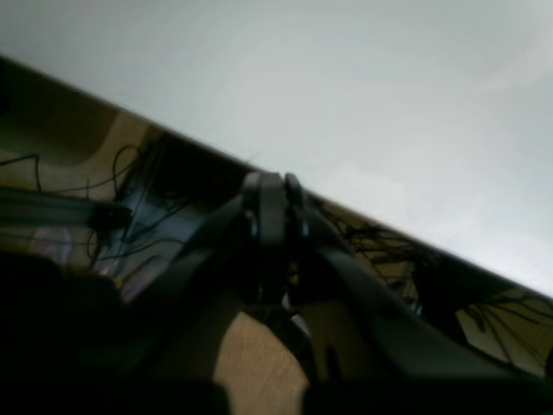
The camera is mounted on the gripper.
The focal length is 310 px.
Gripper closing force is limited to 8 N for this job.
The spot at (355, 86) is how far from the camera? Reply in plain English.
Somewhere near 0.191 m.
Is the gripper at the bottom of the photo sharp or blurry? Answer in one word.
Blurry
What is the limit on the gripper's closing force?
8 N
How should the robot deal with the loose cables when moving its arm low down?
Keep the gripper well clear of the cables so that it doesn't snag or pull them.
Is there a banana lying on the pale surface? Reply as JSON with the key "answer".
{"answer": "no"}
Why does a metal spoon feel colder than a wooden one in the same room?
Metal conducts heat away from your hand faster than wood does.
